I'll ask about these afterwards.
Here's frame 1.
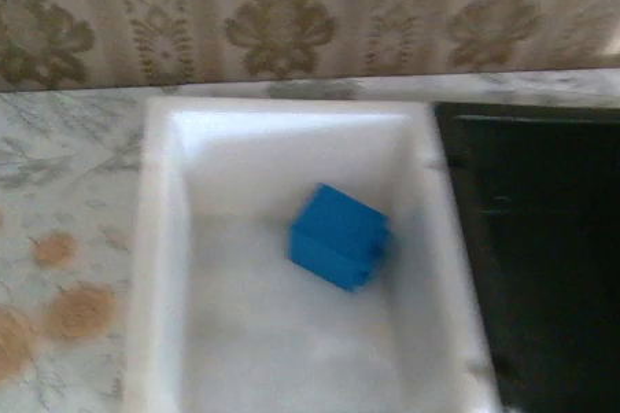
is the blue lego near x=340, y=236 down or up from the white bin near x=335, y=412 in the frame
up
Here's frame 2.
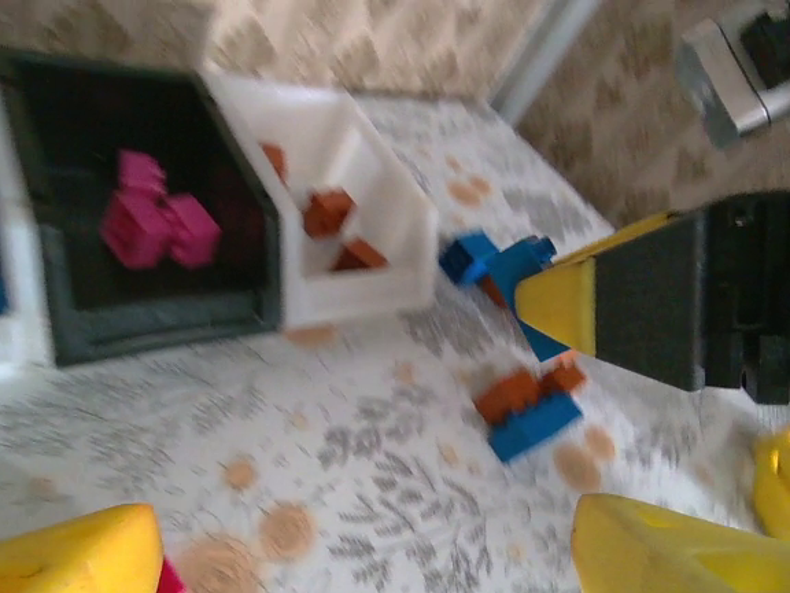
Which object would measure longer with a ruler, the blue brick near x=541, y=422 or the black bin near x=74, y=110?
black bin
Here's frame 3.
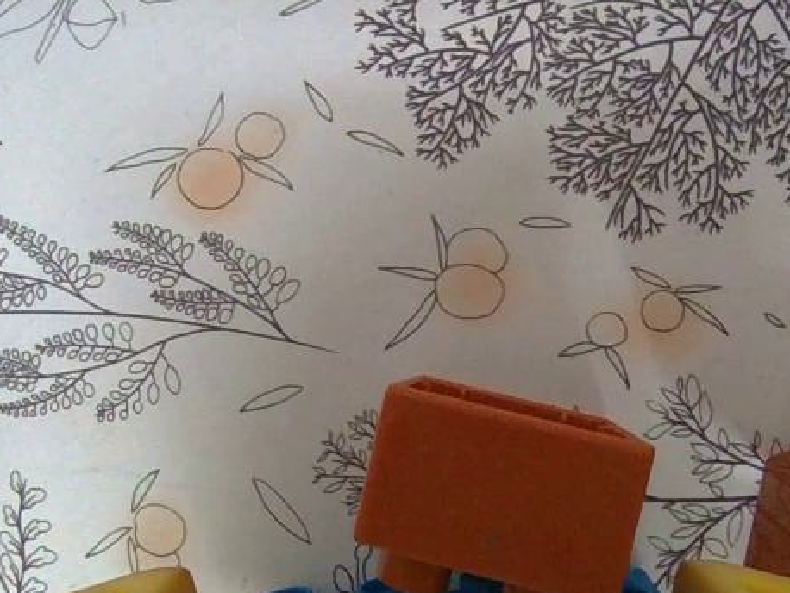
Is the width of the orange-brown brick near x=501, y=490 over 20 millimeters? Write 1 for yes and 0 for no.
1
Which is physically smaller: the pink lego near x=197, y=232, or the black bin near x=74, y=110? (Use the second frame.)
pink lego
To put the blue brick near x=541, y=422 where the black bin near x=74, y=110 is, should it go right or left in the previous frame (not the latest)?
left
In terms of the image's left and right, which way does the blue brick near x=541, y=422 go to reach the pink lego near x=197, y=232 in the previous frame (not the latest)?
left
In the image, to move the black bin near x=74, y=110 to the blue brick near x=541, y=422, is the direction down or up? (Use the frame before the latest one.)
down
